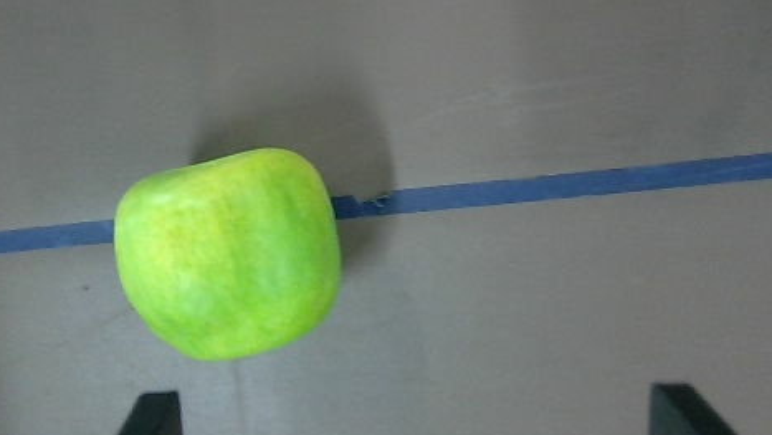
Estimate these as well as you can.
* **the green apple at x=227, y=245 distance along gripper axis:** 10cm
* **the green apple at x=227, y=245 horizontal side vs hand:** left
